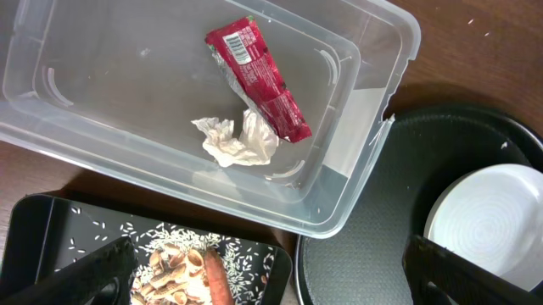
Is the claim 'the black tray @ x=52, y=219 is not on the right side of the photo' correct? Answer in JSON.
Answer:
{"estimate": "yes"}
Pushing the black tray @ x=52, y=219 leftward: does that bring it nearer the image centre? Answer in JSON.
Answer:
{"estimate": "no"}
